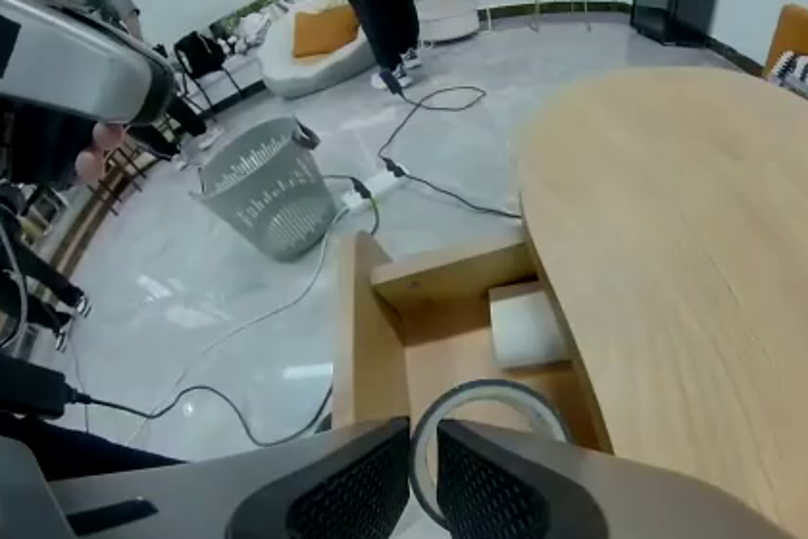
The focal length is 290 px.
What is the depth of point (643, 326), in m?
0.10
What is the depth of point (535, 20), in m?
1.66
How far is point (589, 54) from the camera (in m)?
1.21
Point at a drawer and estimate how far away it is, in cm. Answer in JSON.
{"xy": [358, 339], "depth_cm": 18.1}
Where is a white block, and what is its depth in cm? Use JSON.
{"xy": [528, 328], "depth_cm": 19.2}
